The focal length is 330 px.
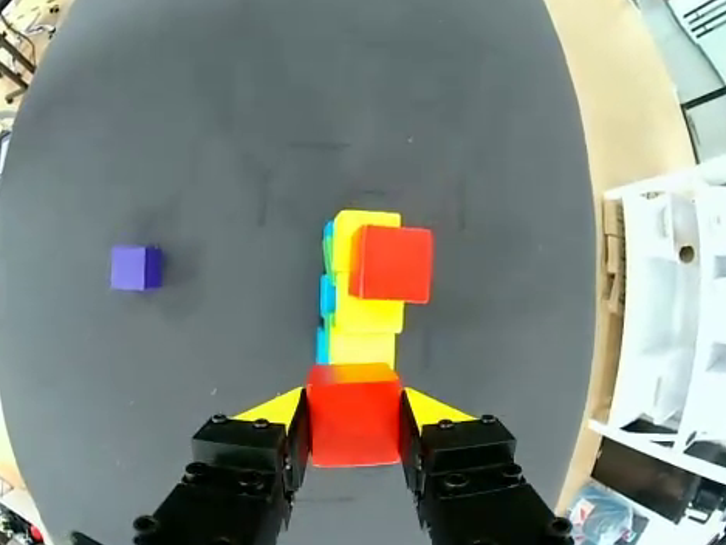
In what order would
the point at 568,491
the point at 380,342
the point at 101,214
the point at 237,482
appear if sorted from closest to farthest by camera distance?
the point at 237,482 → the point at 380,342 → the point at 101,214 → the point at 568,491

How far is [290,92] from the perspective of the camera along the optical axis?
24.1 centimetres

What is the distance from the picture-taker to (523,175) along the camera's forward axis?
28.1 cm

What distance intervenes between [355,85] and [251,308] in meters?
0.204

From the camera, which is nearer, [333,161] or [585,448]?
[333,161]

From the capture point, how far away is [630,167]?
4.233 feet

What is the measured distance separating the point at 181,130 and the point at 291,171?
104mm

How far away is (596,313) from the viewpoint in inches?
11.73

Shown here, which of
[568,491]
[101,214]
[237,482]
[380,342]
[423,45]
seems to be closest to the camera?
[237,482]

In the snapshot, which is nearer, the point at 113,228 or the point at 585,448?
the point at 113,228

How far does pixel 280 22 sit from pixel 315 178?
17.3cm

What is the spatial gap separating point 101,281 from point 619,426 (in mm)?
1782

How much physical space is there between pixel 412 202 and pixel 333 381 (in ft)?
0.606

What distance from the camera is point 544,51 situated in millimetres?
299

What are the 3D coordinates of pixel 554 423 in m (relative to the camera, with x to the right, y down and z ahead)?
(0.209, 0.164, 0.284)

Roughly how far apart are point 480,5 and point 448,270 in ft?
1.110

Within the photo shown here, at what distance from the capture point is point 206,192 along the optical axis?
0.227 metres

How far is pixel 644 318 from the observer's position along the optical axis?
3.473 feet

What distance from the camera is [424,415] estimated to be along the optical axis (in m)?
0.089

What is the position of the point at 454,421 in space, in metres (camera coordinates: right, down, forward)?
(0.026, 0.043, 0.085)

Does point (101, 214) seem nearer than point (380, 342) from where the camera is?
No

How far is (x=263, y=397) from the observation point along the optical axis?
0.758 ft

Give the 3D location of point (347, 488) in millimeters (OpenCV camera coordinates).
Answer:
(-14, 188, 241)
